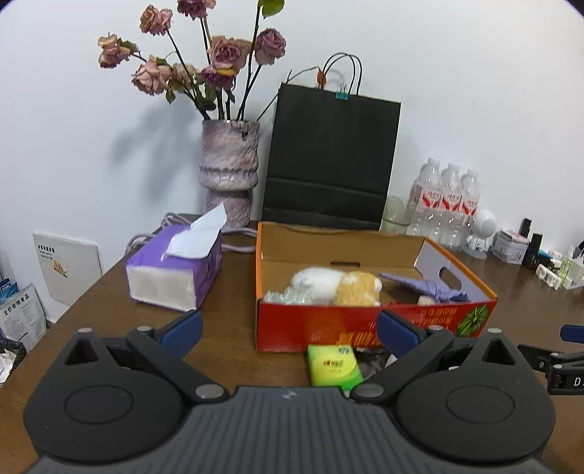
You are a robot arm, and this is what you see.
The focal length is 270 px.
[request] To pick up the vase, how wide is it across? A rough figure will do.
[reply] about 0.12 m
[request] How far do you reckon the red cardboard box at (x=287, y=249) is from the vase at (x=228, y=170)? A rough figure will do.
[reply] about 0.20 m
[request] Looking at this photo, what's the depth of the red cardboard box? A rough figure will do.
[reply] about 0.48 m
